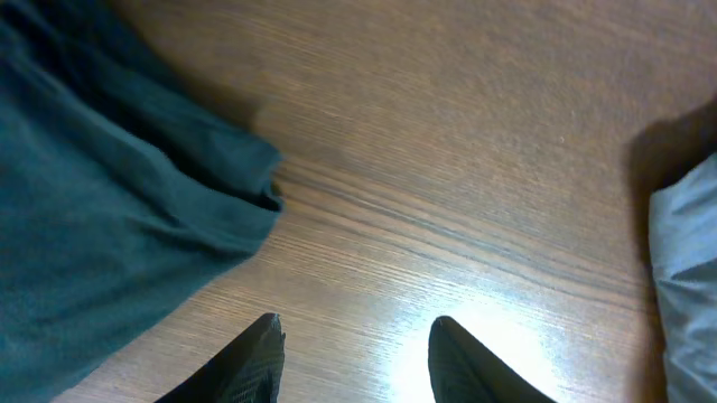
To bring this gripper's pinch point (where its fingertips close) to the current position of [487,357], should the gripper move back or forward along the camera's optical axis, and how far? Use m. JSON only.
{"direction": "back", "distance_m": 0.026}

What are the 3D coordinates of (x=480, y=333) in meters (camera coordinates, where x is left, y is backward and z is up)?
(-0.091, -0.265, -0.097)

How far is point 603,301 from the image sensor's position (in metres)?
0.27

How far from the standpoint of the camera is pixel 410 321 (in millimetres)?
261

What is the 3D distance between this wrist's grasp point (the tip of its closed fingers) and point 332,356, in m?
0.18

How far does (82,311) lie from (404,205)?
22.2cm

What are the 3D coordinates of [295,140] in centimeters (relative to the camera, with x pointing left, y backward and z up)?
(3.9, -23.8, 3.9)

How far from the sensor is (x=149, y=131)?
0.22 m

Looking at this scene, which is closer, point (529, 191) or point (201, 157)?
point (201, 157)

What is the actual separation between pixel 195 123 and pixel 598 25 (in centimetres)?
27.0

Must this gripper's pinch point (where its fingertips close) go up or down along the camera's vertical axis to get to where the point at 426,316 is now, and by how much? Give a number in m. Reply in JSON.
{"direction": "down", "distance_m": 0.048}

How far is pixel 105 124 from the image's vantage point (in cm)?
21.2

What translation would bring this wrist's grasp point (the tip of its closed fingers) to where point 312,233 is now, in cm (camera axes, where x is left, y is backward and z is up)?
(2.9, -15.3, 1.2)

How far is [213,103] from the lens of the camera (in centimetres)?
23.2

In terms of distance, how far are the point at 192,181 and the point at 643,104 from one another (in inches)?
11.98

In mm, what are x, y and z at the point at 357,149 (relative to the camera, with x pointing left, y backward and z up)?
(-2, -241, 34)

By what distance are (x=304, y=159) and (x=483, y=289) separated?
0.513ft

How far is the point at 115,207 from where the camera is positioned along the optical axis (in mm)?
223

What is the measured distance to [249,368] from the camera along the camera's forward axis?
70 mm

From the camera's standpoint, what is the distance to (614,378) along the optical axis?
277mm

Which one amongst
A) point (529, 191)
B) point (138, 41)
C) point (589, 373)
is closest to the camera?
point (138, 41)

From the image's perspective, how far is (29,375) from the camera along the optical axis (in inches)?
9.30

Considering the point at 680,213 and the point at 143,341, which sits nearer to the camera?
the point at 680,213

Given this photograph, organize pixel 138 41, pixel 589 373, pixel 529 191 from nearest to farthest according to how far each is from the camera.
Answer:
pixel 138 41
pixel 529 191
pixel 589 373

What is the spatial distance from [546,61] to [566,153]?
64 mm

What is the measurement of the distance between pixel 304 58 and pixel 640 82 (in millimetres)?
228

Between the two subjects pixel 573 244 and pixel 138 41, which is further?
pixel 573 244
